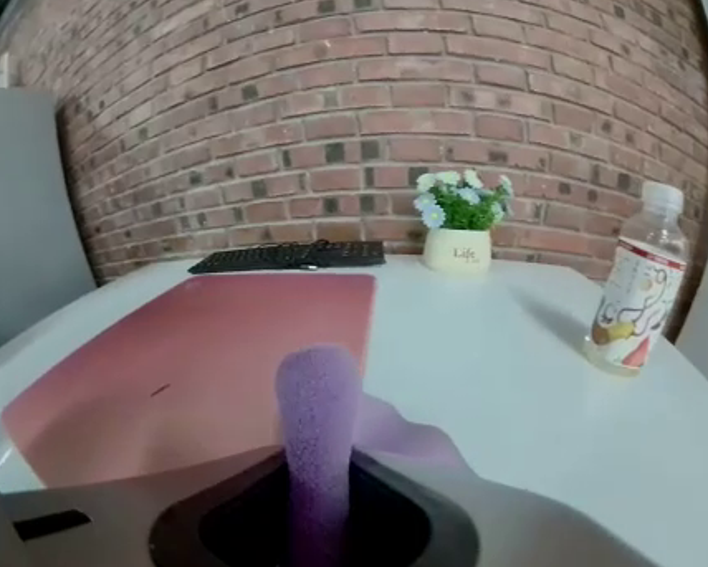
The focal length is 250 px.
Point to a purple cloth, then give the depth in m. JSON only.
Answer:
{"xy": [313, 483], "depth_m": 0.070}

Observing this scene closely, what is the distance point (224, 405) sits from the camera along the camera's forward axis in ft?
0.54

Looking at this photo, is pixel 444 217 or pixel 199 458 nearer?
pixel 199 458

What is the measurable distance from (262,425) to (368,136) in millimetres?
570

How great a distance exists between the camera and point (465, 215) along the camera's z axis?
16.85 inches

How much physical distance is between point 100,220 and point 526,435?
122.0 centimetres

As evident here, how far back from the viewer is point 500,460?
12.5cm

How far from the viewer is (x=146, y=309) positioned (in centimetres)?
34.0

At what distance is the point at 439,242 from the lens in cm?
45.0

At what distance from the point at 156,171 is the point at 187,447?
2.575 feet

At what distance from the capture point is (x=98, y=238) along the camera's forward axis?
2.236 feet

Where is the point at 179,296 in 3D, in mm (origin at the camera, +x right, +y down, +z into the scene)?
(-311, 16, 385)

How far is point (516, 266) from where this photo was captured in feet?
1.64

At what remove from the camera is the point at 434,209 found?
0.40 metres

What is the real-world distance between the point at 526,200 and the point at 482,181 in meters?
0.12

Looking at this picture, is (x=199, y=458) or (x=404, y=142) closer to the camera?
(x=199, y=458)

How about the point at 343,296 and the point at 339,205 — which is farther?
the point at 339,205

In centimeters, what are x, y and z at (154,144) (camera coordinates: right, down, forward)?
(-54.7, -42.1, 55.2)
